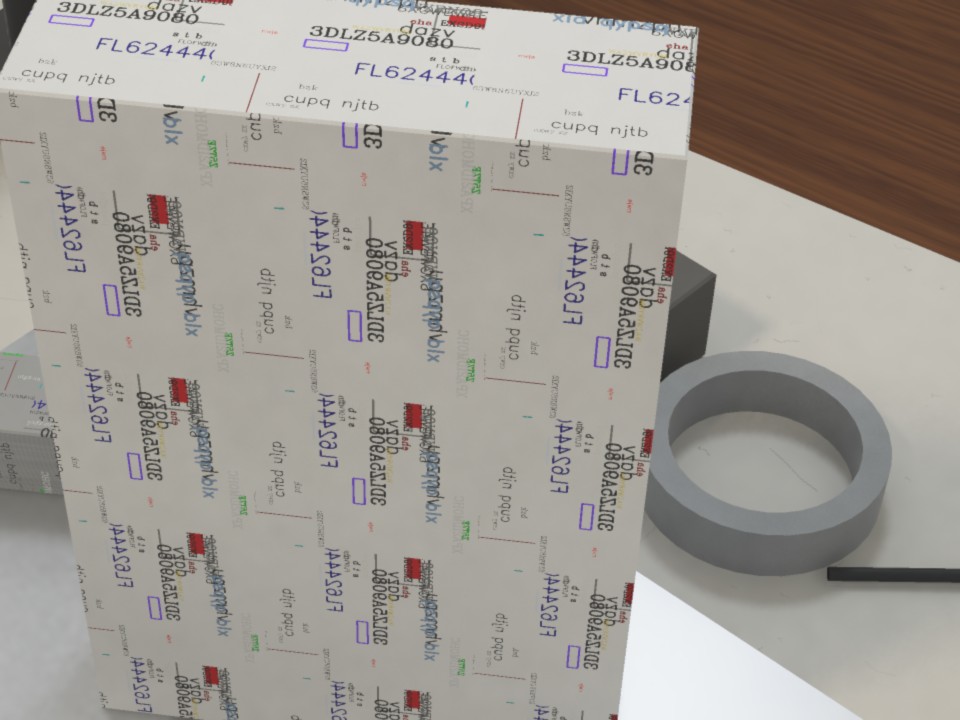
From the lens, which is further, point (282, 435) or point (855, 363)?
point (855, 363)

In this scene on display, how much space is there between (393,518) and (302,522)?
30 millimetres

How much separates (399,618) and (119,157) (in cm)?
19.8

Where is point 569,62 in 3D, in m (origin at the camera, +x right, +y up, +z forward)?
(0.024, 0.080, 0.542)

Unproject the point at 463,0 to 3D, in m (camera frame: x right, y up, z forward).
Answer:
(-0.017, 0.375, 2.110)

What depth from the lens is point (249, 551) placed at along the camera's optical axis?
647mm

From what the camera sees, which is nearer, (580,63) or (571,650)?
(580,63)

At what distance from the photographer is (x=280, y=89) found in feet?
1.740

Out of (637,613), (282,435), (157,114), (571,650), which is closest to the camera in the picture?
(157,114)

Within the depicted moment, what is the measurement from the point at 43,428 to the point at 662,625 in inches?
9.66

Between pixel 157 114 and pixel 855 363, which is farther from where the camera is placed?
pixel 855 363

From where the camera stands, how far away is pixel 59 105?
528 mm

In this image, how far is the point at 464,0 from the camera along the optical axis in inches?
83.08

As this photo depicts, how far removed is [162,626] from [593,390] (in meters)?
0.192

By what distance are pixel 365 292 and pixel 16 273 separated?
363mm

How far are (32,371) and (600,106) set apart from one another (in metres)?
0.341

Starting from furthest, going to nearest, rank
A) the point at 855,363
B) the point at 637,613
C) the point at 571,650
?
1. the point at 855,363
2. the point at 637,613
3. the point at 571,650

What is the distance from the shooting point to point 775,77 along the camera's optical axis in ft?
6.655

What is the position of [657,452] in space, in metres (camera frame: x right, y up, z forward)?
(0.069, -0.036, 0.783)

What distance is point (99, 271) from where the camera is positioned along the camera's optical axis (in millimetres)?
569

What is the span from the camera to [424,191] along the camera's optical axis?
53.3cm

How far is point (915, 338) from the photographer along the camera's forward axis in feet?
2.845

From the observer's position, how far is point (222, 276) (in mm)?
564
